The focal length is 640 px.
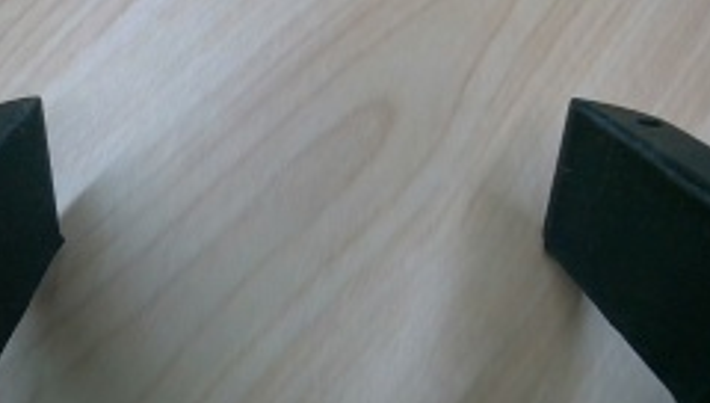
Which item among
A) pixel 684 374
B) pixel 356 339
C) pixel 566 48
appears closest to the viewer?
pixel 684 374

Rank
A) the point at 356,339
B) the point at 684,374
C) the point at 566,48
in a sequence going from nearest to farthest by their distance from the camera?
the point at 684,374 < the point at 356,339 < the point at 566,48

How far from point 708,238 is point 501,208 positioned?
41 millimetres

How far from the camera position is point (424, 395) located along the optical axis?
0.330 feet

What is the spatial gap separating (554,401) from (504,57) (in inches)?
2.36

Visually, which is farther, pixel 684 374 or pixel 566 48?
pixel 566 48

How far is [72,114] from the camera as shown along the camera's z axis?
106 mm

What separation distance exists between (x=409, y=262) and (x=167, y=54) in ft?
0.185

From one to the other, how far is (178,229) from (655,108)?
0.088m

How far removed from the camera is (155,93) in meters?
0.110

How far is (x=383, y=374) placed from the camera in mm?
101

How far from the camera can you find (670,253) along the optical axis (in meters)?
0.079

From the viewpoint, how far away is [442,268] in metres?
0.108

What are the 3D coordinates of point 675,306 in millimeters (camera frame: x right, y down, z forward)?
(36, 12, 79)

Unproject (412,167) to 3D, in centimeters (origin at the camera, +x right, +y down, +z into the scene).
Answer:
(0.9, -0.6, 11.3)

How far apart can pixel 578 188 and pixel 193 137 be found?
0.061 meters

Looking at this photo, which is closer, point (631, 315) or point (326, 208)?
point (631, 315)

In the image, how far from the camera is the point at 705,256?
74 millimetres

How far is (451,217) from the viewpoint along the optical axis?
111 mm

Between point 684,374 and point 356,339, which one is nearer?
point 684,374

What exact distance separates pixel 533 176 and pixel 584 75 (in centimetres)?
2.4

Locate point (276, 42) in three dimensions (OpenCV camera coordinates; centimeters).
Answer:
(-1.5, -2.9, 11.7)

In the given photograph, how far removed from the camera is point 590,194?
0.303 ft
